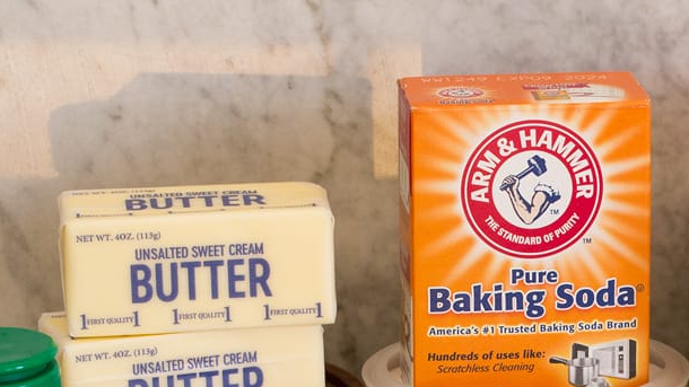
Question: So how far away from us is the stick of butter seen at (191, 385) in this picture, in centimetres?
Answer: roughly 83.0 cm

